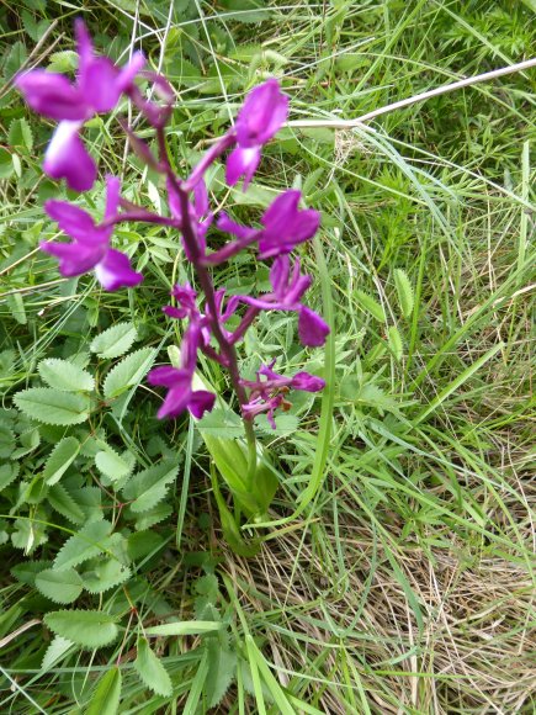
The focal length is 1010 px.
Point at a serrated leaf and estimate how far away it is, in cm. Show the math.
Location: (53, 406)
Endpoints: (14, 398), (89, 411)
Size in the image = √((89 − 14)² + (411 − 398)²) = 76 px
True size ≈ 3.7 cm
Depth = focal length × true size ÷ size in the image = 1010 × 3.7 ÷ 76 = 49.2 cm
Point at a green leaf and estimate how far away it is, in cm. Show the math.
Location: (185, 628)
Endpoints: (146, 631), (222, 625)
Size in the image = √((222 − 146)² + (631 − 625)²) = 76 px
True size ≈ 3.4 cm
Depth = focal length × true size ÷ size in the image = 1010 × 3.4 ÷ 76 = 45.2 cm
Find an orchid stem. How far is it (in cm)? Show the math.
Location: (211, 294)
Endpoints: (162, 128), (250, 481)
Size in the image = √((250 − 162)² + (481 − 128)²) = 364 px
True size ≈ 12.6 cm
Depth = focal length × true size ÷ size in the image = 1010 × 12.6 ÷ 364 = 35.0 cm
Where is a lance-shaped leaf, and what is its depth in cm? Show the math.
Location: (83, 626)
Endpoints: (43, 619), (116, 633)
Size in the image = √((116 − 43)² + (633 − 619)²) = 74 px
True size ≈ 3.4 cm
Depth = focal length × true size ÷ size in the image = 1010 × 3.4 ÷ 74 = 46.4 cm
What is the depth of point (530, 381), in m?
0.57
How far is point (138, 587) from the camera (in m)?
0.50
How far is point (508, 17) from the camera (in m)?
0.62
